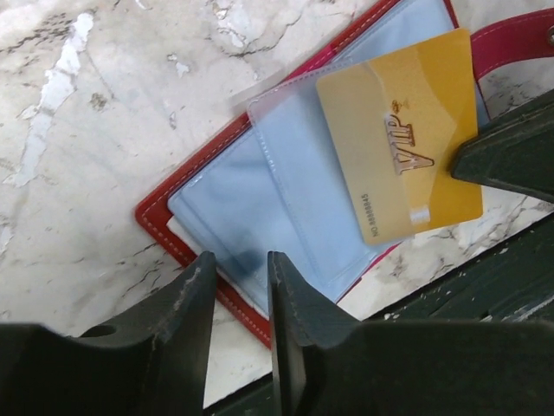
[INFO] viewer distance to the surface at (2,18) (cm): 10.7
[INFO] depth at the surface at (408,251) (cm): 20.6
[INFO] depth gap the surface at (138,153) vs the surface at (49,41) (cm): 2.0
[INFO] line length the surface at (68,307) to the surface at (408,251) (cm): 16.5
